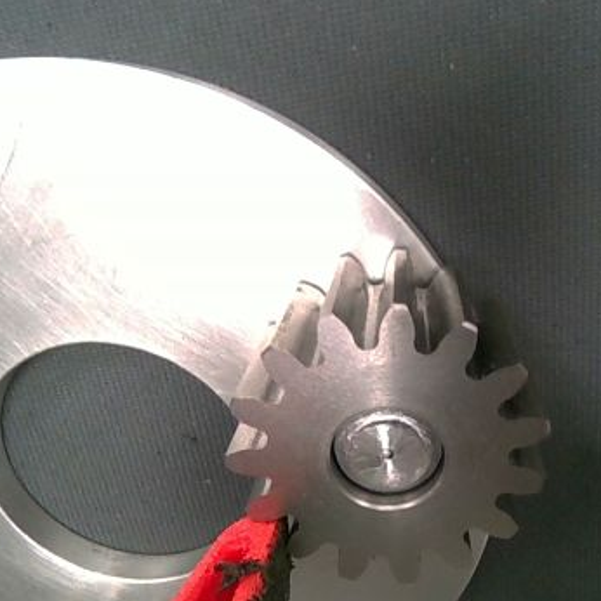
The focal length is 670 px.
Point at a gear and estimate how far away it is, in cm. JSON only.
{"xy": [372, 436], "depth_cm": 8.5}
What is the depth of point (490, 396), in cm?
8.2
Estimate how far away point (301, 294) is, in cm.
10.2
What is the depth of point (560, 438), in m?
0.123
